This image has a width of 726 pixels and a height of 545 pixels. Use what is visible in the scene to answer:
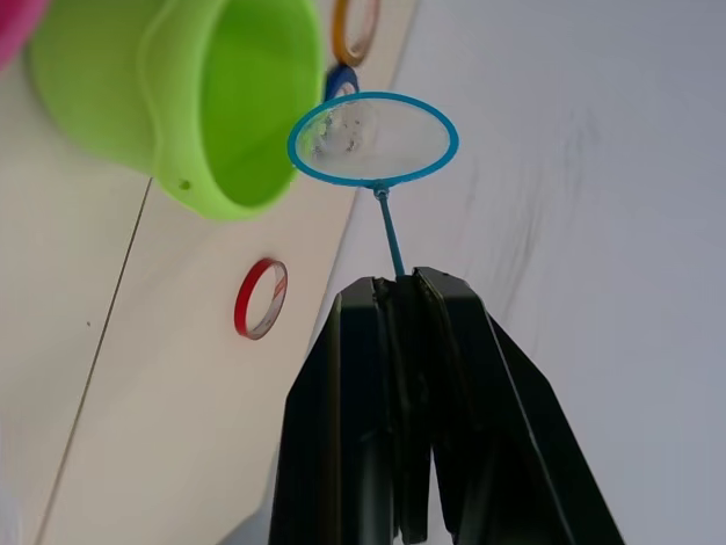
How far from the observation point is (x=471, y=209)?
641 millimetres

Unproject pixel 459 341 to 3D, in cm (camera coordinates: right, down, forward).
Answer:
(1.4, 1.0, 6.5)

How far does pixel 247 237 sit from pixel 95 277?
0.162 metres

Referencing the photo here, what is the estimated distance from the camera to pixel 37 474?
0.272 m

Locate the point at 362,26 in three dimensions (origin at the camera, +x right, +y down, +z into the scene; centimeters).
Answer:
(-0.1, -25.8, 47.2)

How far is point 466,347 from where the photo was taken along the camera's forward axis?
0.065 m

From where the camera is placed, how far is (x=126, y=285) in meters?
0.285

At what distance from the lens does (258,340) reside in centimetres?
49.8

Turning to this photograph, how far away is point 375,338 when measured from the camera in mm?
68

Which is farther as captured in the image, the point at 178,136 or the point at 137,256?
the point at 137,256

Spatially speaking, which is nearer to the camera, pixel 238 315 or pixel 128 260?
pixel 128 260

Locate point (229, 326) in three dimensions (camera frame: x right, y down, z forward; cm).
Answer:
(-12.6, 5.0, 42.6)

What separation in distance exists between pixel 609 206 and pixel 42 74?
23.78 inches

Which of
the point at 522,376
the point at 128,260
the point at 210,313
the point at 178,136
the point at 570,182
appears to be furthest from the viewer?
the point at 570,182

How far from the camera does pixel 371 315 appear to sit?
0.233 feet

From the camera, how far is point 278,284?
0.494 m

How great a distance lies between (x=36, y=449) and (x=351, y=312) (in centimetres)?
28.8

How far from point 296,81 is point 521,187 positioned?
1.495ft

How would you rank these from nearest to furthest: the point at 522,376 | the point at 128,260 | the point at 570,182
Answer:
the point at 522,376
the point at 128,260
the point at 570,182

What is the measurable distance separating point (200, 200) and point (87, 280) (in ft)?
0.375

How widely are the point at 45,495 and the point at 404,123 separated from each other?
31.2 cm

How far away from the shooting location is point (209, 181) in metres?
0.182

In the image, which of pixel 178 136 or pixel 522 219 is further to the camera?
pixel 522 219
